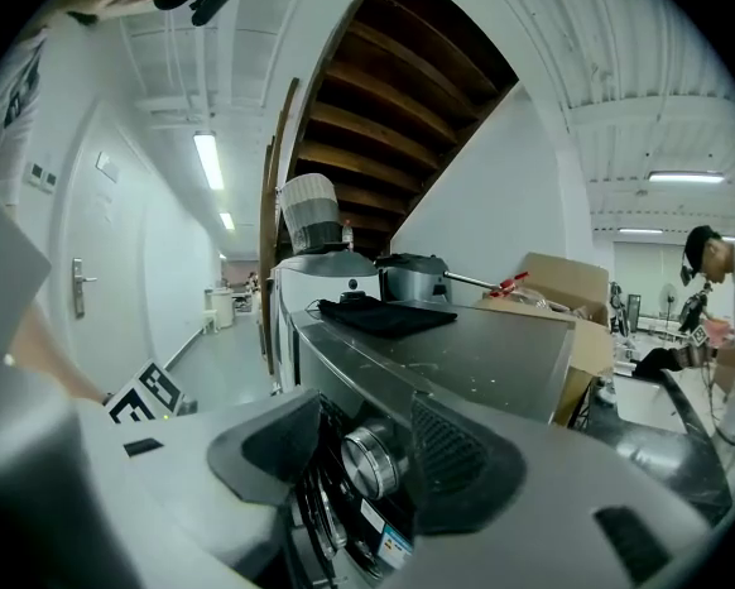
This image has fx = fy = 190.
[request] Tell me the distance from the camera to the knob at (370, 460). In m, please. Answer in a sentence.
[reply] The z-distance from the camera to the knob at (370, 460) is 0.12 m.
[request] Could you check if the spot at pixel (446, 186) is closer to the camera than 2 m?
[reply] Yes
[request] How distant is the spot at pixel (409, 214) from the knob at (370, 460) (m)? Answer in a sentence.
[reply] Measured in 3D, the distance from the knob at (370, 460) to the spot at pixel (409, 214) is 2.08 m.
[request] Of the spot at pixel (430, 220) and the spot at pixel (288, 166), which lies nearer to the camera? Answer in a sentence.
[reply] In this photo, of the spot at pixel (430, 220) and the spot at pixel (288, 166), the one closer to the camera is the spot at pixel (288, 166).
[request] How far is the spot at pixel (517, 206) from where the picture was taken (m)? Answer in a sentence.
[reply] As far as I can tell, the spot at pixel (517, 206) is 1.12 m from the camera.
